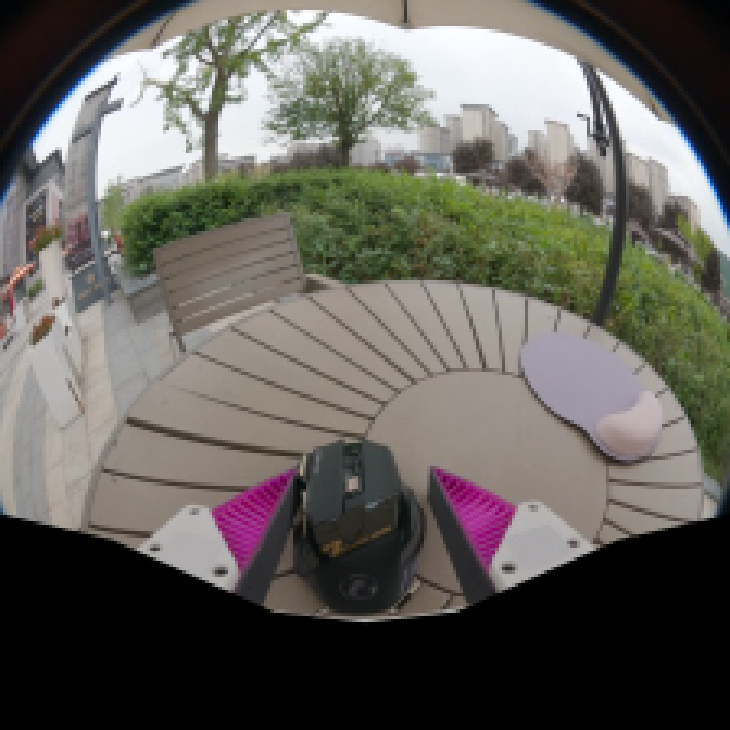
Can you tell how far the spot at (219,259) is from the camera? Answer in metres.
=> ~0.757m
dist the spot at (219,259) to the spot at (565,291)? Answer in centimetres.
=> ~156.2cm
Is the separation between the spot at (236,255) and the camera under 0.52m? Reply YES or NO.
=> NO
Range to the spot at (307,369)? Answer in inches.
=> ~12.5in
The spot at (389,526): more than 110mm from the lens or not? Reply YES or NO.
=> YES
